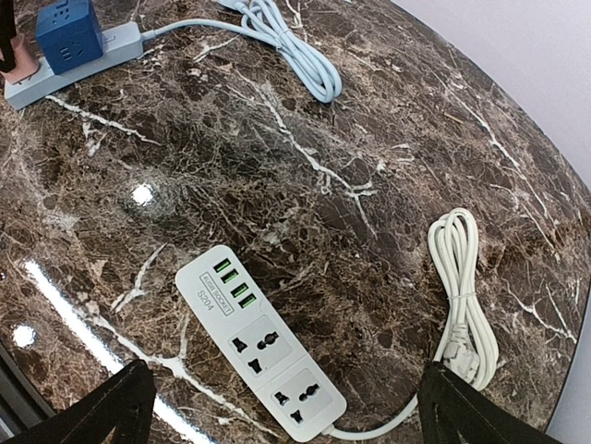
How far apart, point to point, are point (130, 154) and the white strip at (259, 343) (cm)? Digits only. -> 20
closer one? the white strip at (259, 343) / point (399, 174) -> white strip at (259, 343)
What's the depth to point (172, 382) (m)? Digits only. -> 0.22
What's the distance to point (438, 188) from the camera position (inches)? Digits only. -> 13
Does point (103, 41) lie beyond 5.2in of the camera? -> yes
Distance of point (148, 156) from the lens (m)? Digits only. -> 0.27
